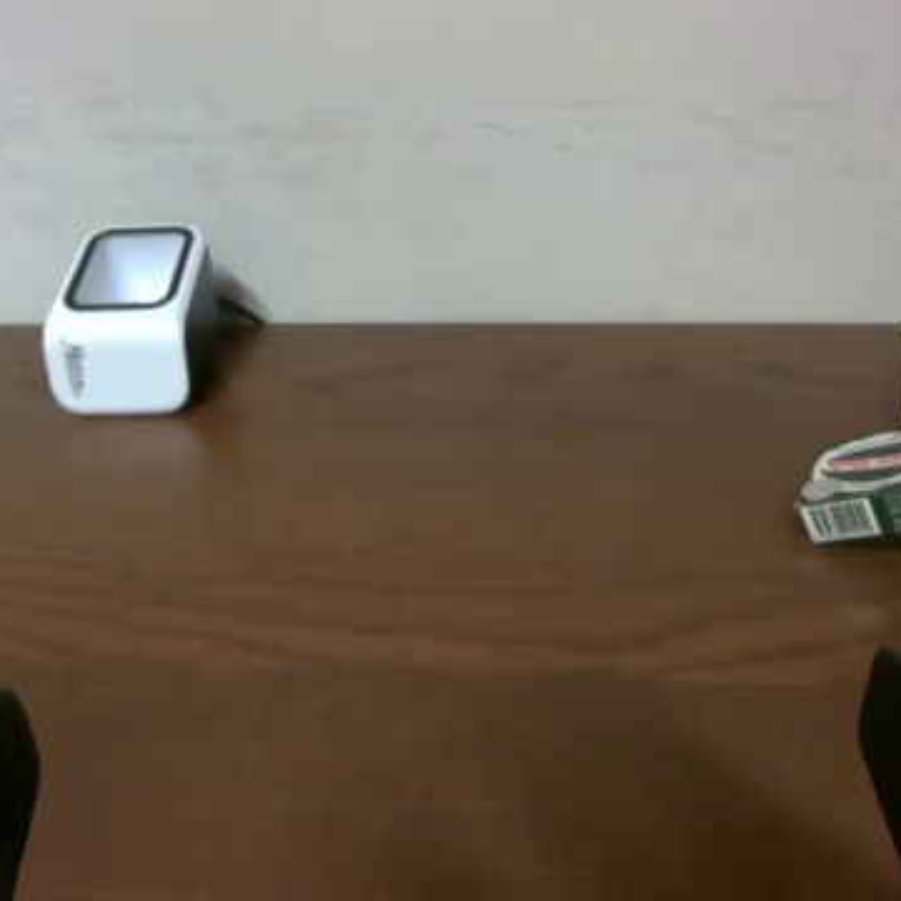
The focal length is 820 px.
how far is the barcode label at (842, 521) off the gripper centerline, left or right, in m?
It's 0.185 metres to the right.
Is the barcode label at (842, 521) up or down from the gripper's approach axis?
Shift down.
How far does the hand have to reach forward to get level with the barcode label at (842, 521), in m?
0.245 metres.
